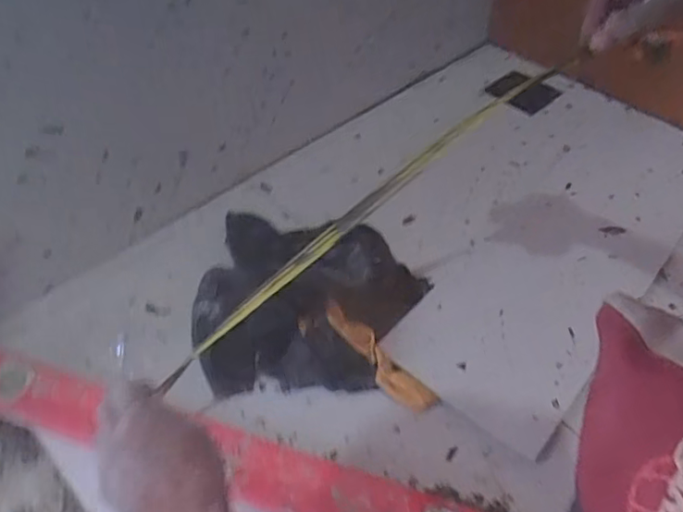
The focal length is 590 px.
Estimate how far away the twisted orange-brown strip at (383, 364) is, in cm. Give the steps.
Edge pixels: (326, 304), (428, 408)
True size ≈ 15.6 cm
Apparent size = √((428 - 326)² + (408 - 304)²) = 146 px
Depth = focal length · true size / apparent size = 590 · 15.6 / 146 = 63.0 cm
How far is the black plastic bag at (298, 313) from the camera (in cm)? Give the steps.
Edge pixels: (197, 289), (430, 289)
True size ≈ 27.5 cm
Apparent size = 430 - 197 = 233 px
Depth = focal length · true size / apparent size = 590 · 27.5 / 233 = 69.6 cm
